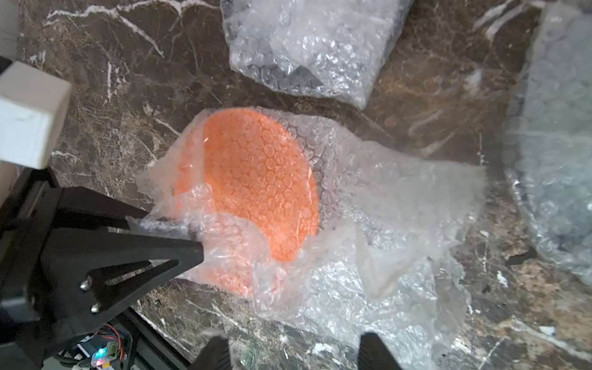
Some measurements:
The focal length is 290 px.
Looking at this photo, is the spot at pixel (432, 21) farther from the camera than the spot at pixel (303, 96)? Write 1 for yes and 0 for no.
0
How far back from the lens is the spot at pixel (18, 361) (millimetres)? Leave out the unit.
138
Where along the depth axis is the spot at pixel (126, 256), counting from the camera (millimetres)? Leave out the unit.
160
Give me the range from the camera to the spot at pixel (264, 155). Answer in millimetres. Leave out the unit.
227
The spot at pixel (373, 139) — depth (millimetres)? Leave out the unit.
216
Distance of the spot at pixel (248, 214) from camera < 100 millimetres? Write 1 for yes and 0 for no.
0
